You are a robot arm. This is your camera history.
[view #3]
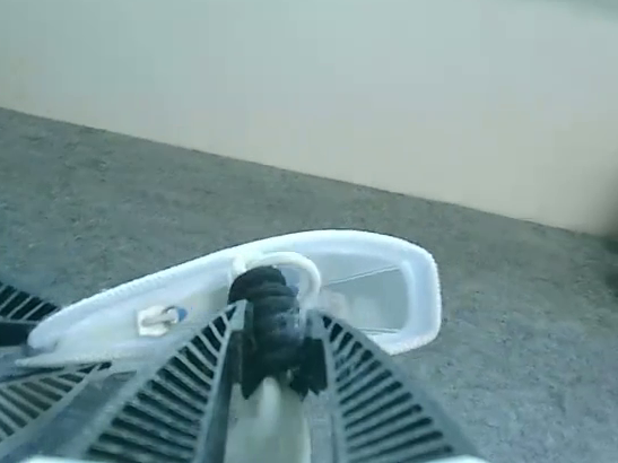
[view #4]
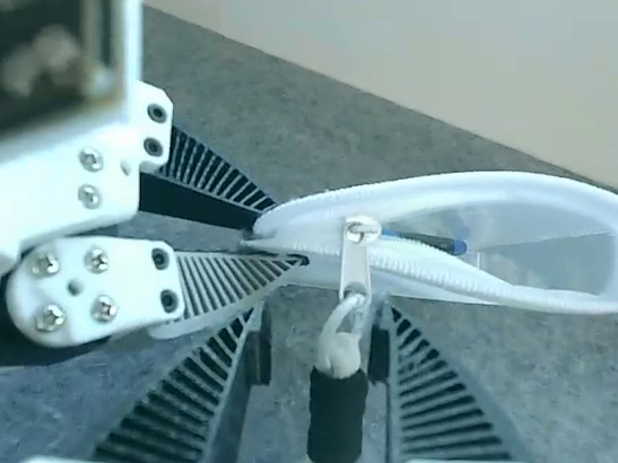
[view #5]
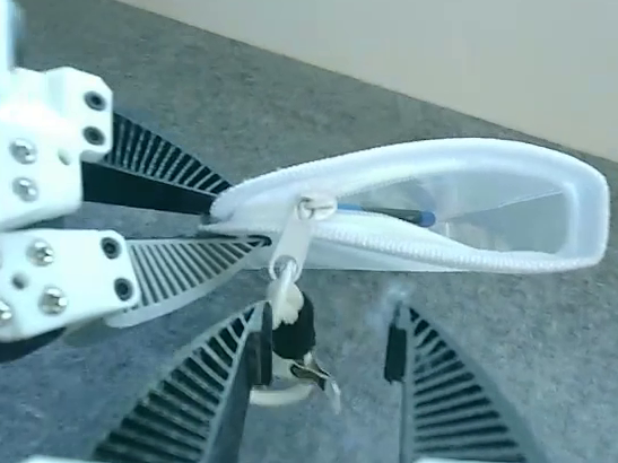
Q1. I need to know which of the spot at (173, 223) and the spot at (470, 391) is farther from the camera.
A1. the spot at (173, 223)

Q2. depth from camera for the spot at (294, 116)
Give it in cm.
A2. 46.2 cm

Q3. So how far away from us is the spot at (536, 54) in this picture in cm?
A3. 46.5 cm

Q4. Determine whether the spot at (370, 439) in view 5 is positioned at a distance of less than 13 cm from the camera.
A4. no

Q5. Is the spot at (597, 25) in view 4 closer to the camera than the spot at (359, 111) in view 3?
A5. yes

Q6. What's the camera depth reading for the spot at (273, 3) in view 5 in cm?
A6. 50.6 cm

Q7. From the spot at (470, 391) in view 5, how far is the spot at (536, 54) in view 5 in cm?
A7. 45.3 cm

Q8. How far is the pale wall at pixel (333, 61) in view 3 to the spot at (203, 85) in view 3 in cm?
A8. 13.0 cm

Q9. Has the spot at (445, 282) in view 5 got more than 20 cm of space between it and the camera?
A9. yes

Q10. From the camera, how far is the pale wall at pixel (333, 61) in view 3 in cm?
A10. 48.4 cm

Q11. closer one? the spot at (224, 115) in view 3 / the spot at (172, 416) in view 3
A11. the spot at (172, 416) in view 3

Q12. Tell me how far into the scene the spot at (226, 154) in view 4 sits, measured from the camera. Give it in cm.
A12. 42.0 cm

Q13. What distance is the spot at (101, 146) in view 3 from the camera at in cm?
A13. 51.3 cm

